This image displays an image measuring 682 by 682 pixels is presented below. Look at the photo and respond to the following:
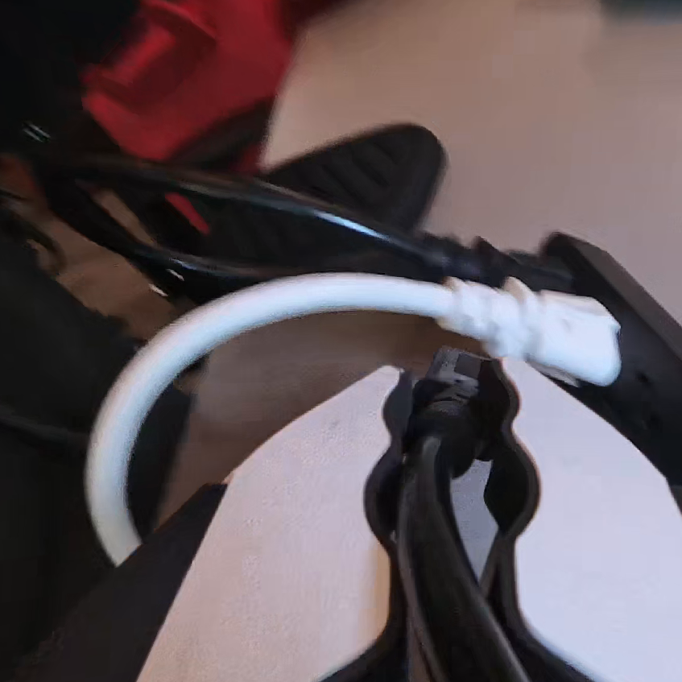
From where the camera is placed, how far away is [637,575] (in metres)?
0.070

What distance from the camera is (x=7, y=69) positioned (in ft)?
1.078

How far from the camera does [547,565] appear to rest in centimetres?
7.3

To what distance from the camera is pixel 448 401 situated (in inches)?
4.87

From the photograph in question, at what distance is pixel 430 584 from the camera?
0.073 metres

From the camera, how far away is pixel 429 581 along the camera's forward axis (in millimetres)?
73

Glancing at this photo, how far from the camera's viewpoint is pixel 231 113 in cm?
88.4

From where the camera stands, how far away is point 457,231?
1.116 ft

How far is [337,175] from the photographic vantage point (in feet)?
1.357
